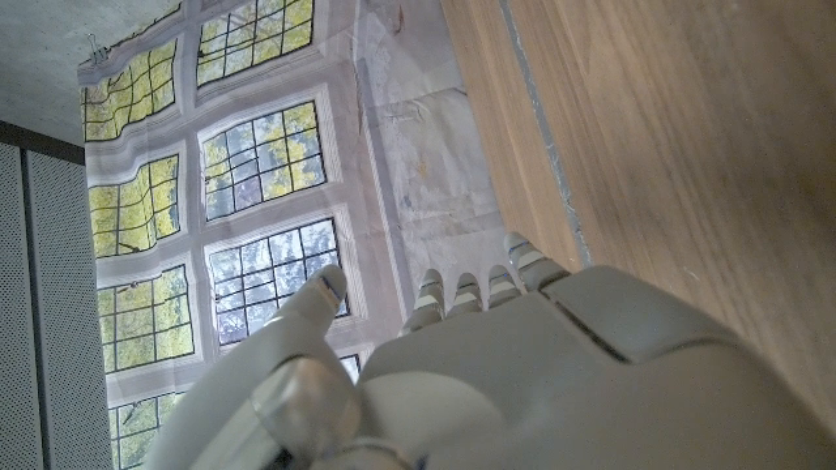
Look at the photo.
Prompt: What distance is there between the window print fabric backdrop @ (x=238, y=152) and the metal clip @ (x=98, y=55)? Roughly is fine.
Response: 23 inches.

